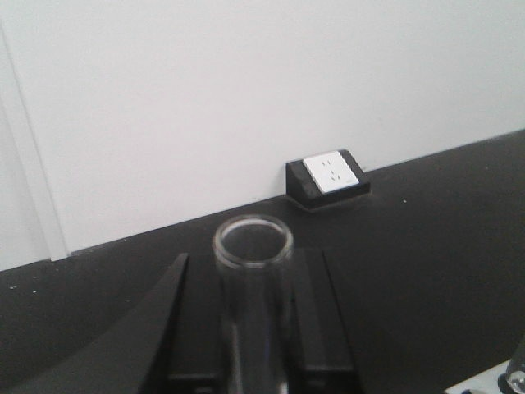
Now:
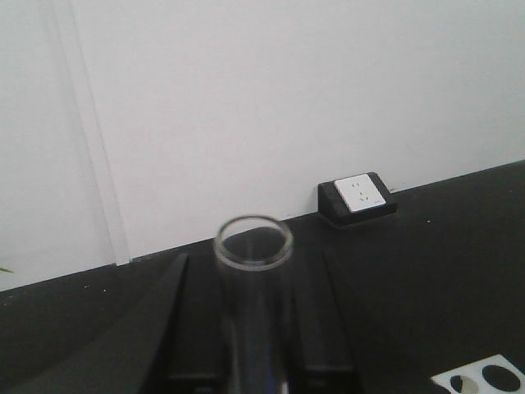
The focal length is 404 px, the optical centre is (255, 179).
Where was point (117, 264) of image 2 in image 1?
[52, 260]
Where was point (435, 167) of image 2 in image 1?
[409, 144]
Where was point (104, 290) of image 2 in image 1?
[34, 292]
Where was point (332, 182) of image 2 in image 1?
[301, 161]
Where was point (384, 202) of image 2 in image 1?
[357, 182]
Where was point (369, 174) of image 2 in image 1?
[341, 151]
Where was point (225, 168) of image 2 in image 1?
[179, 146]
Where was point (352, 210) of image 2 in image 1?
[323, 191]
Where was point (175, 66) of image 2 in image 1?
[115, 21]
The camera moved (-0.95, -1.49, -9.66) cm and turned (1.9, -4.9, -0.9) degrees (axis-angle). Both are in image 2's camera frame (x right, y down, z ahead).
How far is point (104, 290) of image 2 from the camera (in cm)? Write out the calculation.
Same point in image 1: (34, 292)
Lens distortion: small
Corrected for the turn = (34, 292) rotated by (-1.9, 4.9, 0.9) degrees = (73, 298)
Parallax in x = 73 - 104 = -31 px
Pixels from centre = 73 - 255 = -182 px
Depth = (focal length * move right - pixels from centre * move ahead) / parallax = (404 * (-0.95) - (-182) * (-9.66)) / (-31) = (-383.8 - 1758.12) / (-31) = -2141.92 / (-31) = 69.1 cm
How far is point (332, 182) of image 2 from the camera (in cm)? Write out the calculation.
Same point in image 1: (301, 161)
Lens distortion: small
Corrected for the turn = (301, 161) rotated by (-1.9, 4.9, 0.9) degrees = (337, 175)
Parallax in y = 175 - 182 = -7 px, too small to triangulate
Depth: about 90.6 cm
